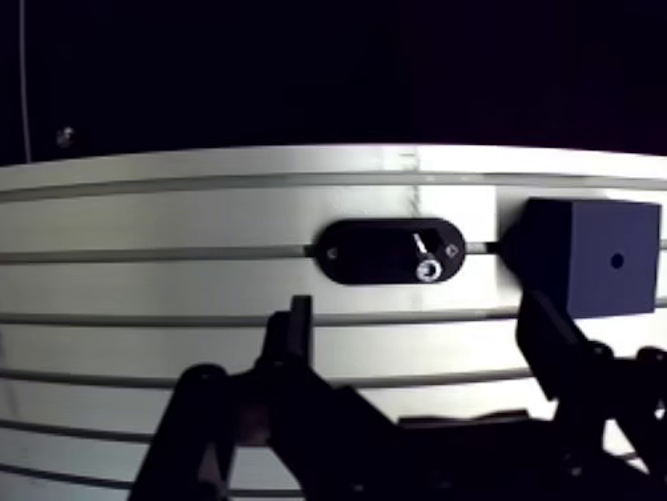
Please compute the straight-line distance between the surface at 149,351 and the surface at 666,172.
0.440m
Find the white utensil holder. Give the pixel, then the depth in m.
not visible
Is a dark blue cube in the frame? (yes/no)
yes
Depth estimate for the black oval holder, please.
0.346m
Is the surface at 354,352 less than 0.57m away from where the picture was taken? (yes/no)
yes
